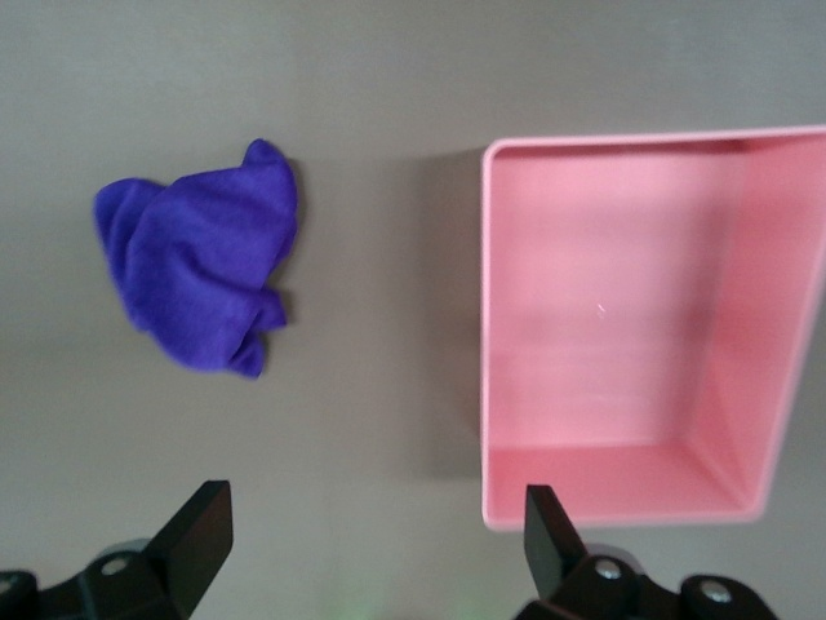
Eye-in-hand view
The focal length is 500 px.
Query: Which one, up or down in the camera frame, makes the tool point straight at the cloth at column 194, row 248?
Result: up
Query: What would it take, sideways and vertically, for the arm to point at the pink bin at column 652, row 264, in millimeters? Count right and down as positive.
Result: +225, -69
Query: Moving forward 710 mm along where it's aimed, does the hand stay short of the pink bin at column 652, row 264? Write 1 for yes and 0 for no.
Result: 0
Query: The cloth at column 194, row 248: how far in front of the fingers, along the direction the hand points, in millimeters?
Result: 273
